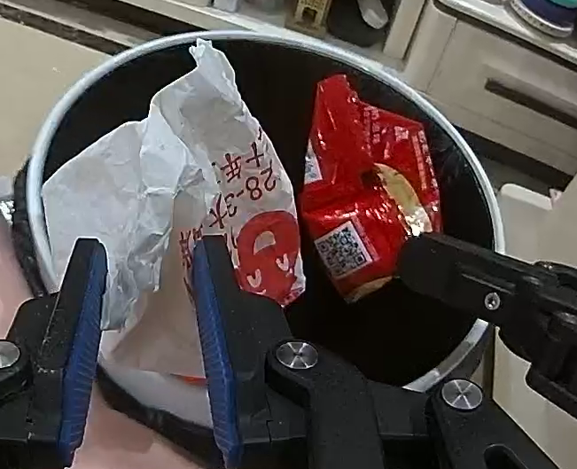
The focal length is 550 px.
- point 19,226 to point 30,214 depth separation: 26 mm
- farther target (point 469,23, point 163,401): Point 469,23
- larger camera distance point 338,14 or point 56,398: Point 338,14
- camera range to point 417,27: 1002 mm
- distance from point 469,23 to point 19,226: 893 mm
